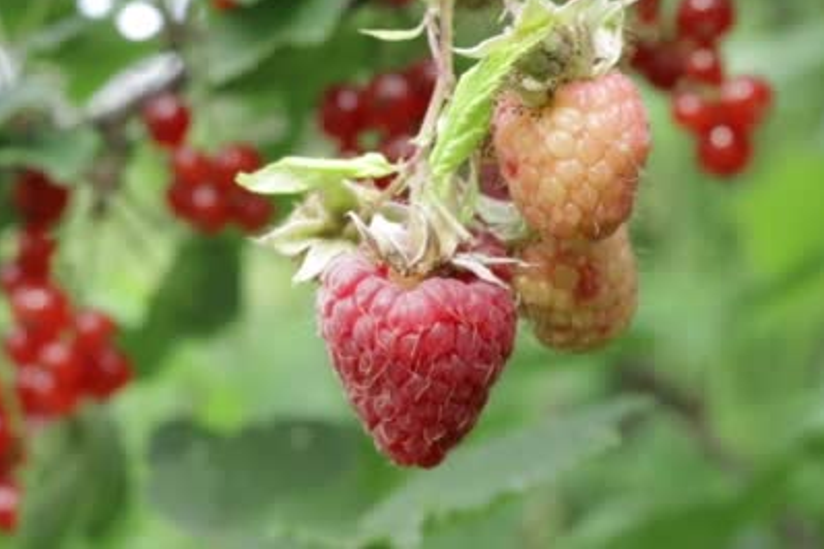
> How far away does the ripe red raspberry at (414, 353) sit from the point where this was shot? I need it in inches.
9.6 inches.
> Length of the straight line joining the spot at pixel (366, 223) and the small green leaflet at (484, 91)? I need it in inches.
0.8 inches.
> The small green leaflet at (484, 91): less than 5 inches from camera? Return a boolean.
False
> does the spot at pixel (19, 29) sit closer to the lens than the spot at pixel (366, 223) does
Return a boolean.
False
